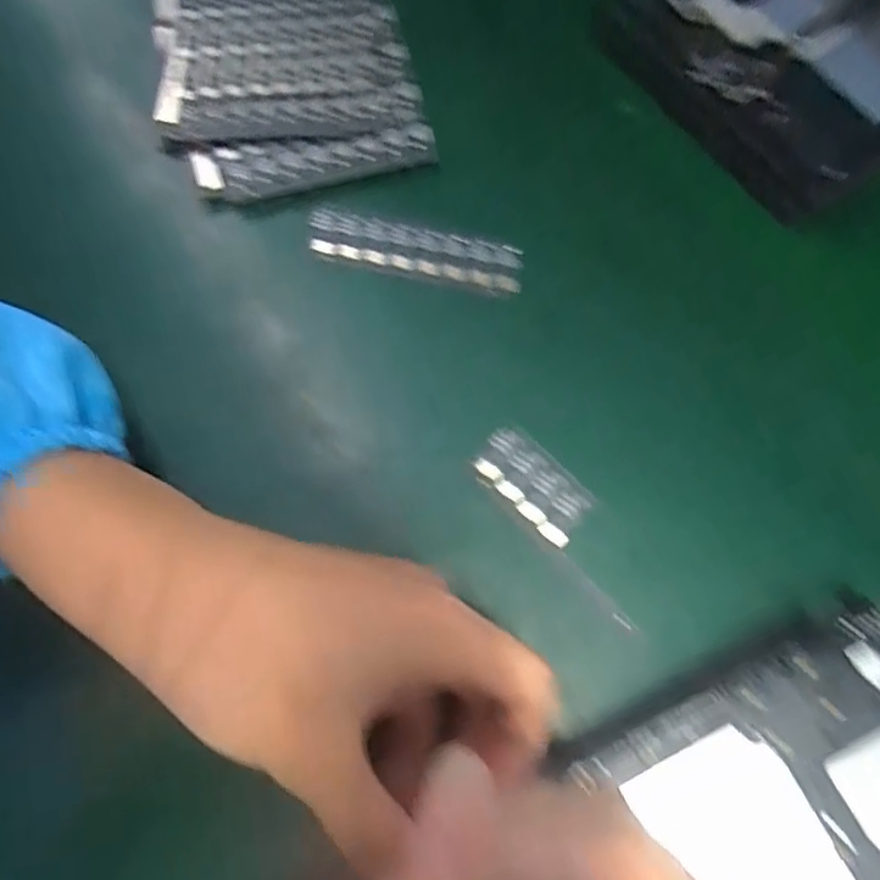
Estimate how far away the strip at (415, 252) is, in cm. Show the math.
Edges: (308, 228), (520, 273)
Physical size ≈ 9.9 cm
Size in pixels = √((520 - 308)² + (273 - 228)²) = 217 px
Focal length ≈ 680 px
Distance from the camera = focal length × physical size / size in pixels = 680 × 9.9 / 217 = 31.0 cm
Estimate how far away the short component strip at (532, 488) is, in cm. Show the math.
Edges: (487, 439), (577, 525)
Physical size ≈ 5.1 cm
Size in pixels = √((577 - 487)² + (525 - 439)²) = 124 px
Distance from the camera = focal length × physical size / size in pixels = 680 × 5.1 / 124 = 28.0 cm
